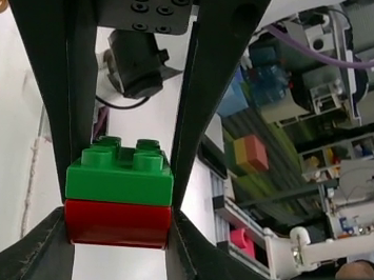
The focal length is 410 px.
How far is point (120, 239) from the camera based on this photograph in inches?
5.03

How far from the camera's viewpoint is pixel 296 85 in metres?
5.08

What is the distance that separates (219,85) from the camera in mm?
129

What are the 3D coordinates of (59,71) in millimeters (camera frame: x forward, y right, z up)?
(126, -40, 21)

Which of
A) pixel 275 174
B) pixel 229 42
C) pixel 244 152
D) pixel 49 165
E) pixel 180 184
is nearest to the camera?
pixel 229 42

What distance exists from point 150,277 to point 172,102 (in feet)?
1.32

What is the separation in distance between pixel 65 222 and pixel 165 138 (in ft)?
2.25

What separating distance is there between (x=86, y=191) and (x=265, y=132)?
15.854 ft

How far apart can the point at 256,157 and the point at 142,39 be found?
250.0 centimetres

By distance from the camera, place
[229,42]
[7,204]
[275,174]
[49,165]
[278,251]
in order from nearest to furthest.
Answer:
1. [229,42]
2. [7,204]
3. [49,165]
4. [278,251]
5. [275,174]

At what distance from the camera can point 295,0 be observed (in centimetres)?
42.6

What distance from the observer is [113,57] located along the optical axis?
50.6 centimetres

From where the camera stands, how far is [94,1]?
159mm

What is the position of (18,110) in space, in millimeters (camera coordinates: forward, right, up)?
(469, -198, 36)

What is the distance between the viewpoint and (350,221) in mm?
2814

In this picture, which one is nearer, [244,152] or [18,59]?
[18,59]

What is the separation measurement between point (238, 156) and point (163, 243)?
9.361 feet

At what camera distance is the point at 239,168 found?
3.02 m

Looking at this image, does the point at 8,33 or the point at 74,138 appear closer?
the point at 74,138

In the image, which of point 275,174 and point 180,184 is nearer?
point 180,184

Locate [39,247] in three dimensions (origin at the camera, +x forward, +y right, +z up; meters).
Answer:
(0.099, -0.037, -0.027)

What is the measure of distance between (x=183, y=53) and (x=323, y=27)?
1.887 feet

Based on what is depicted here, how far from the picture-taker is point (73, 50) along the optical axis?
0.12 metres
